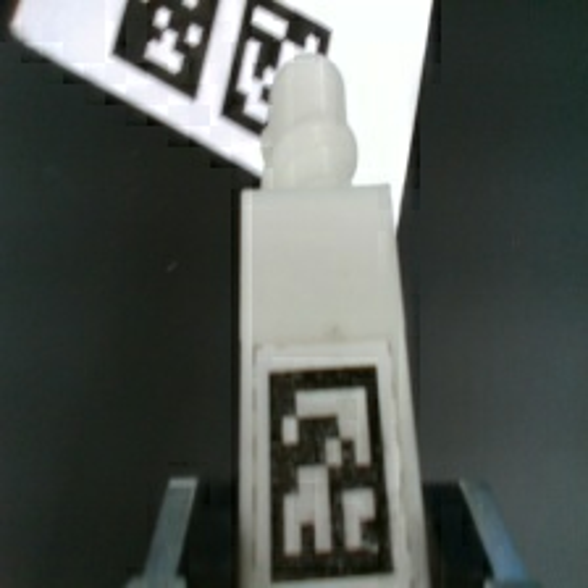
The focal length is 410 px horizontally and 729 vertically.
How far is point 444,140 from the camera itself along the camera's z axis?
0.739 ft

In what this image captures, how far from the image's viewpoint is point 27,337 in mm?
201

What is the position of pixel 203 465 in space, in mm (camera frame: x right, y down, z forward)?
(-45, 47, 197)

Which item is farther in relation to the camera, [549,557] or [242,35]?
[242,35]

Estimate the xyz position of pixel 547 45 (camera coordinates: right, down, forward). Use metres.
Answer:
(0.142, -0.078, 0.237)

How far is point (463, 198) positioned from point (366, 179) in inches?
2.05

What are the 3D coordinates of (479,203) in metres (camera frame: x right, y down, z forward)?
(0.096, -0.026, 0.221)

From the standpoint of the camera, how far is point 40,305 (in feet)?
0.67

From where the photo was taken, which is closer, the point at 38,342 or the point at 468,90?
the point at 38,342

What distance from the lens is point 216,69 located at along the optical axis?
225 millimetres

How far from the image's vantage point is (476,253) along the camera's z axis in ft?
0.71

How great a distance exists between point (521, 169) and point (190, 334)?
0.596ft

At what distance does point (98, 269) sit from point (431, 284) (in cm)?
16.9

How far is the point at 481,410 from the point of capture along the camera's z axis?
8.11 inches

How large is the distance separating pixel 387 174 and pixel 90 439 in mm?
165

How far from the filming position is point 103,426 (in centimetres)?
19.7

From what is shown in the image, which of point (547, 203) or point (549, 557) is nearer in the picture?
point (549, 557)

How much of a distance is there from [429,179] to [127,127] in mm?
160

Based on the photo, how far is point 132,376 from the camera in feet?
0.66

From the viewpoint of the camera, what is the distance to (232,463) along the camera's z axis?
19.7cm

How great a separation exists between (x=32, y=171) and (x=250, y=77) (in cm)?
11.5
